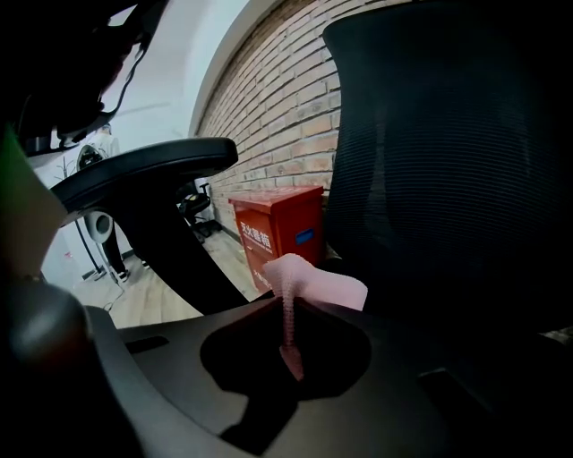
Between the spot at <311, 143> and the spot at <287, 298>, which is further from where the shot was taken?
spot at <311, 143>
Between the spot at <236, 202> and the spot at <221, 235>, which is further from where the shot was taken?
spot at <221, 235>
Between the spot at <289, 333> and the spot at <345, 207>, which is further from where the shot was taken?
spot at <345, 207>
What is the true 3D distance from the spot at <287, 298> to the spot at <221, 235> in m? Roughly is fine.
1.84
How far is the spot at <311, 143> to the spot at <236, 202> in m? Roughly is fine.
0.35
What's the camera's distance to the spot at <260, 235> in m? Roughly is fine.
0.43
